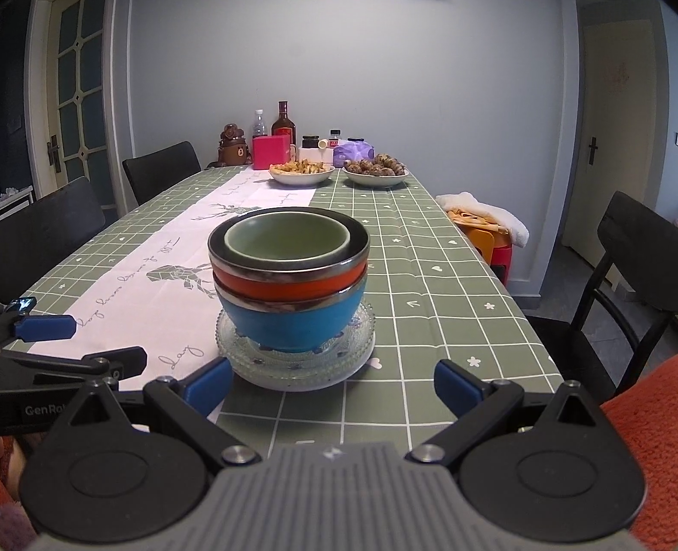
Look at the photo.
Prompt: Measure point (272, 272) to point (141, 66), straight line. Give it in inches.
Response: 63.1 in

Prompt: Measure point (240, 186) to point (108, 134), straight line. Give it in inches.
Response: 41.0 in

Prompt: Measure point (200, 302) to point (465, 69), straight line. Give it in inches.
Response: 54.7 in

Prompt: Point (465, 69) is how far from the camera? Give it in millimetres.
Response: 1110 mm

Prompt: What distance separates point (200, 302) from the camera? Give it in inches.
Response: 14.7 in

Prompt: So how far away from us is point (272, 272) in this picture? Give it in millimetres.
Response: 205 mm

